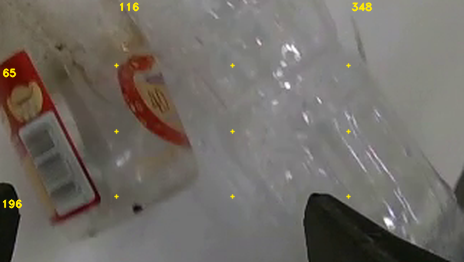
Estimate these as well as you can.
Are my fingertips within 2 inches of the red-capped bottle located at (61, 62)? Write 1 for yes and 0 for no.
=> 0
